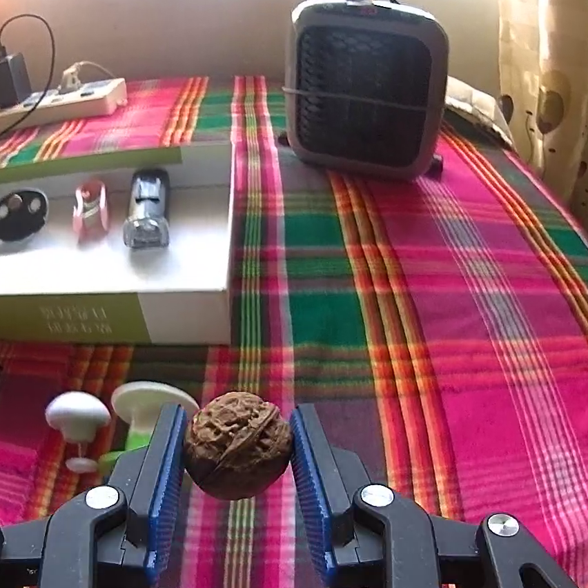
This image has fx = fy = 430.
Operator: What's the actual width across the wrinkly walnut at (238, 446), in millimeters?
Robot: 30 millimeters
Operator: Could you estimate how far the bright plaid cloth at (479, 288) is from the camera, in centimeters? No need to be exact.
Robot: 22 centimeters
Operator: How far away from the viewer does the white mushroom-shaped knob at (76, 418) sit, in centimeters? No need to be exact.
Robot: 15 centimeters
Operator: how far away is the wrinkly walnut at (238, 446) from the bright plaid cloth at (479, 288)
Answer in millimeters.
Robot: 190 millimeters
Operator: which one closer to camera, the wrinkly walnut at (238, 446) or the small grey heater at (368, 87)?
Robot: the wrinkly walnut
